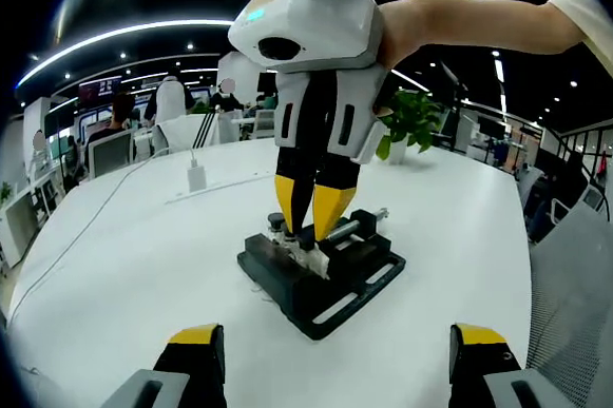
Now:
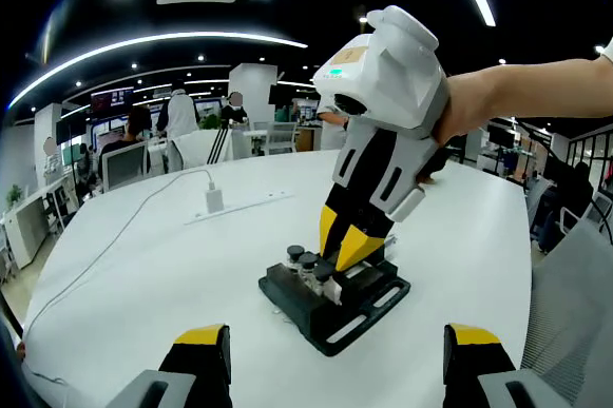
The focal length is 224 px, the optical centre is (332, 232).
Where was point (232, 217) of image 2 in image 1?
[215, 195]
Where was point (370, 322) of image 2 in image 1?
[362, 300]
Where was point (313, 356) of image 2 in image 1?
[299, 339]
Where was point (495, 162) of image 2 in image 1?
[485, 153]
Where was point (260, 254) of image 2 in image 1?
[241, 230]
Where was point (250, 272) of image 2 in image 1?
[230, 247]
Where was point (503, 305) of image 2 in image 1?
[503, 286]
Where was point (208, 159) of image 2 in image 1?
[194, 143]
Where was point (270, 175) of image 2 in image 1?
[256, 157]
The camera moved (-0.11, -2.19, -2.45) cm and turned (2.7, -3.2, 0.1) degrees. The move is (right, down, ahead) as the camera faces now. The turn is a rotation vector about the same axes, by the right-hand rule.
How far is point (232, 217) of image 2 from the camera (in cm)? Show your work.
In image 1: (215, 195)
Lens distortion: too large to triangulate
Depth ≈ 43.8 cm
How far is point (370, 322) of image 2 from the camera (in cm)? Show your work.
In image 1: (362, 300)
Lens distortion: too large to triangulate
Depth ≈ 22.4 cm
